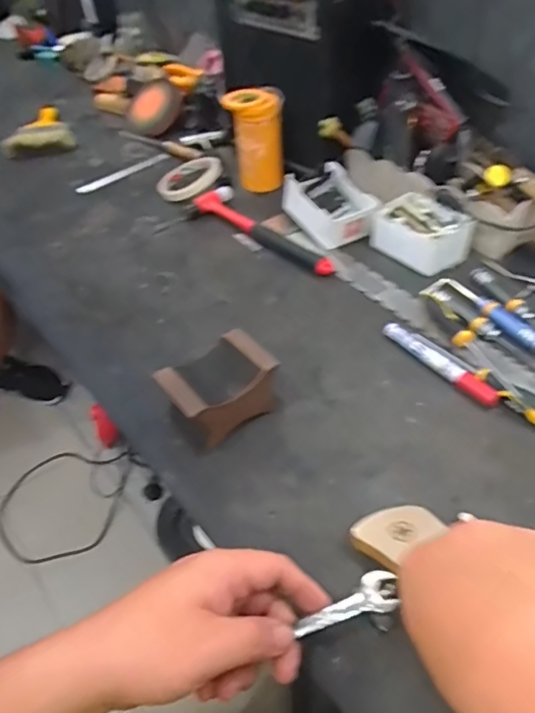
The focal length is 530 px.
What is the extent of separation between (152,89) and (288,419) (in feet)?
2.46

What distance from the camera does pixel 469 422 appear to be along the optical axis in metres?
0.48

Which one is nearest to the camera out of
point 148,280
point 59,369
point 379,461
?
point 379,461

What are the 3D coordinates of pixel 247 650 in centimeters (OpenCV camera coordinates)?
(-1.2, 17.3, 31.0)

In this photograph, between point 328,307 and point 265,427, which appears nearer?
point 265,427

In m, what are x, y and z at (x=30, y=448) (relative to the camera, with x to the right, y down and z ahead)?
(-0.651, 0.253, 1.447)

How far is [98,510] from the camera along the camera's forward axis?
1.28 m

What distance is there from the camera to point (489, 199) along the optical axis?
2.009 ft

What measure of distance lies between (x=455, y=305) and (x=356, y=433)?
194mm

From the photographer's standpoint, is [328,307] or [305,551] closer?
[305,551]

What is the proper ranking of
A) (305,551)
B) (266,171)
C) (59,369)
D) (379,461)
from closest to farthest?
(305,551) → (379,461) → (266,171) → (59,369)

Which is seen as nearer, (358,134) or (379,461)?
(379,461)

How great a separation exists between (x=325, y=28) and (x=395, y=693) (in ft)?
2.27

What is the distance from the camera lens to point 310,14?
25.53 inches

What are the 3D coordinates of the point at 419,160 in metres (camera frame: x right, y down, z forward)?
(0.192, -0.247, 0.664)

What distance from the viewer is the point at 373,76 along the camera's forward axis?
70.4 centimetres

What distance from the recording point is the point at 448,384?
50.7cm

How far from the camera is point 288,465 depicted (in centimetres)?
45.6

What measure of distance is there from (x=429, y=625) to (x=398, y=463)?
209 mm

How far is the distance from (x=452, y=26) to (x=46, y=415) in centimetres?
133.3

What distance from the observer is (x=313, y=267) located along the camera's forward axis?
653 mm

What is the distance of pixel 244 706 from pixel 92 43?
1312 mm

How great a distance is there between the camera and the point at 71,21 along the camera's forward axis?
130.7 centimetres
